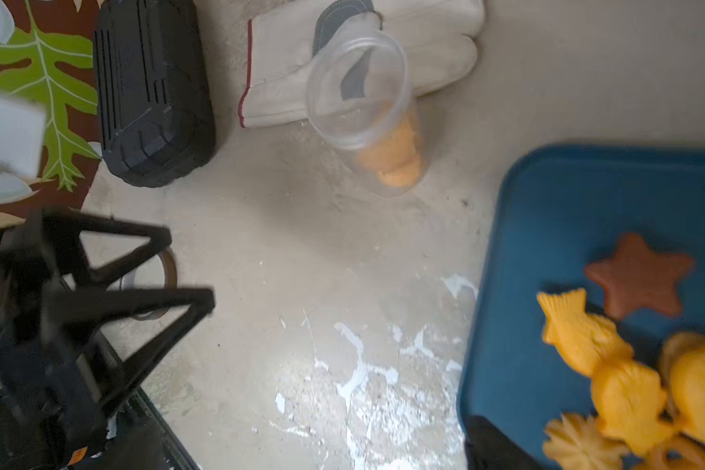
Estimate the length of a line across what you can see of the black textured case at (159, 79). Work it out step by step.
Physical span ≈ 14.4 cm
Edge pixels: (97, 87), (206, 74)
Apparent span = √((206 − 97)² + (87 − 74)²) = 110 px
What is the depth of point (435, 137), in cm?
28.0
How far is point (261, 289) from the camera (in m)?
0.34
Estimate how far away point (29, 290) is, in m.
0.17
